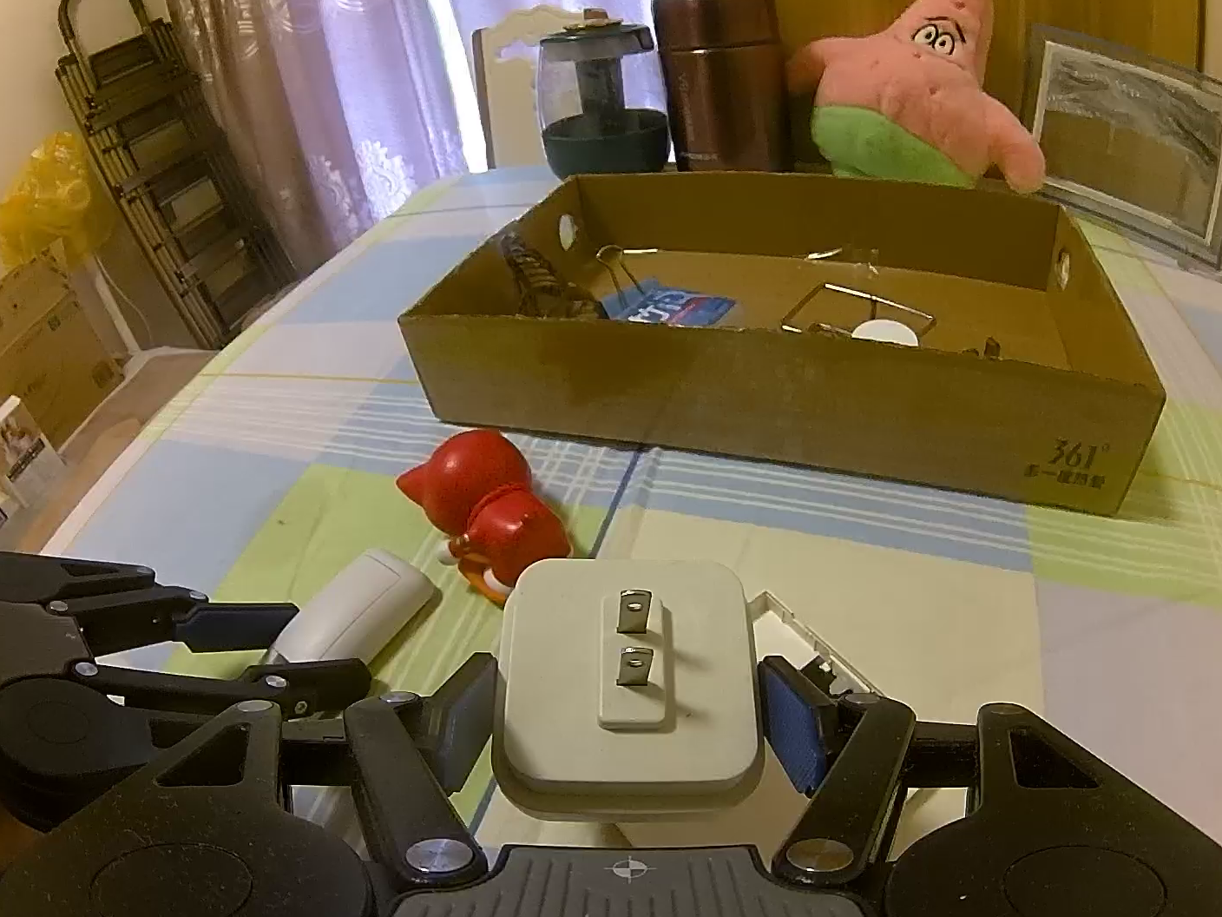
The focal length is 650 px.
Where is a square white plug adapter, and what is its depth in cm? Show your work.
Position in the image: (627, 709)
Opposite edges: (499, 688), (757, 693)
Span in the image = √((757 − 499)² + (693 − 688)²) = 258 px
Physical span ≈ 4.9 cm
Distance = focal length × physical span ÷ span in the image = 650 × 4.9 ÷ 258 = 12.3 cm
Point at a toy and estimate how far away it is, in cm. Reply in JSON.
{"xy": [902, 105], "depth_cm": 39.6}
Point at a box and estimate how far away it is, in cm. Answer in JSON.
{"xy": [1056, 418], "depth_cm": 20.3}
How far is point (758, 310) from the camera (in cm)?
36.3
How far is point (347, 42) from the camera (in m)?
1.29
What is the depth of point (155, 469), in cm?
34.9
